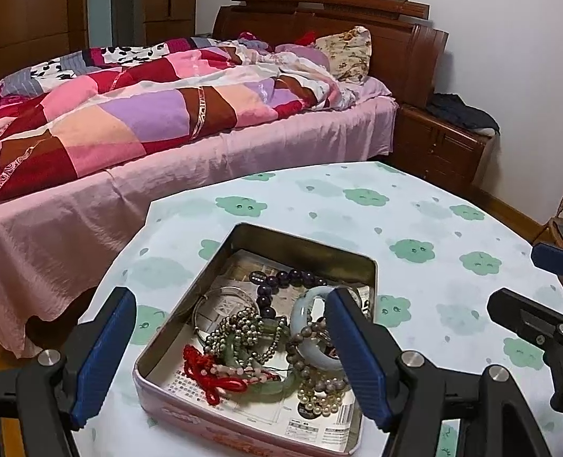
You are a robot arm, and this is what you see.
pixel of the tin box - (353, 441)
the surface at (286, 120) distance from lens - 1197mm
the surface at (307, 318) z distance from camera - 244mm
